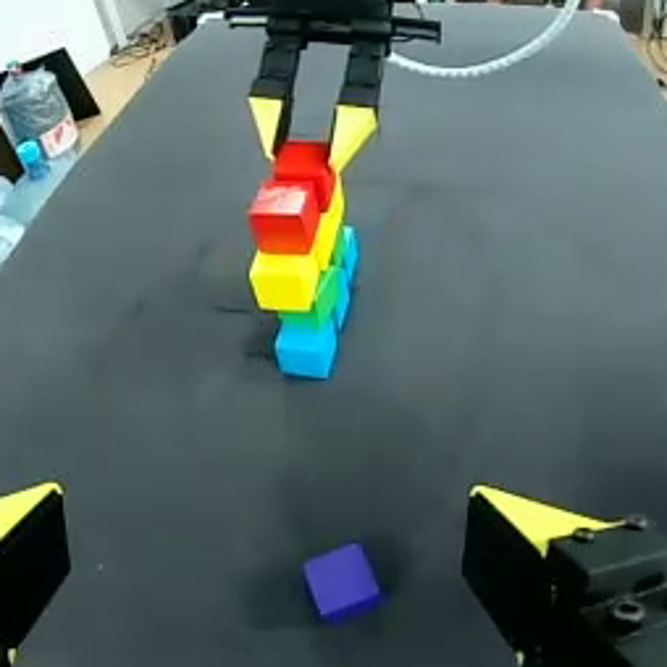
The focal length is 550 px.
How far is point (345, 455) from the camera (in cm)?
31.6
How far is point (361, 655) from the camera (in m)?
0.234
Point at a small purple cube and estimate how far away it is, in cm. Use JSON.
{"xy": [337, 576], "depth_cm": 24.1}
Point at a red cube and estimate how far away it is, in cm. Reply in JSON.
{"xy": [284, 203], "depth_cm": 29.6}
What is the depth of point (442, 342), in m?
0.353
